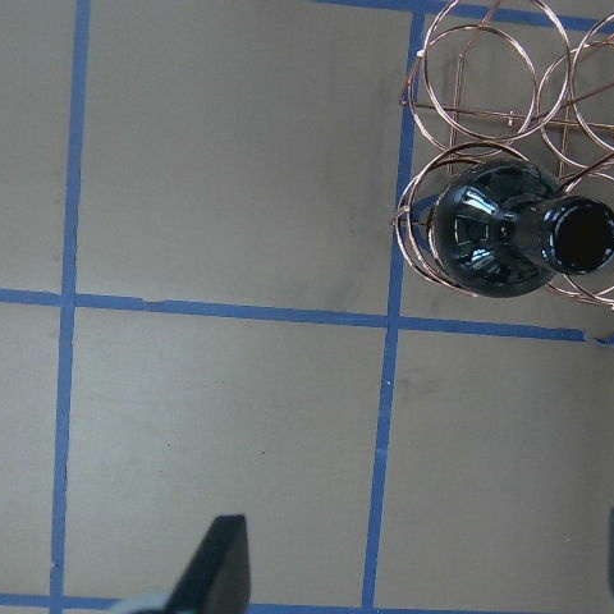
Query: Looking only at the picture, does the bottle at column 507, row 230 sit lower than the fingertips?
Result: nope
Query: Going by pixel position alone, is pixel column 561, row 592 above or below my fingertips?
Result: below
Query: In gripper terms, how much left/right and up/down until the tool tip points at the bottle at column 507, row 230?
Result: right by 4.5 centimeters, then up by 8.3 centimeters
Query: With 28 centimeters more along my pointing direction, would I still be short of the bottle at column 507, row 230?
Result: nope
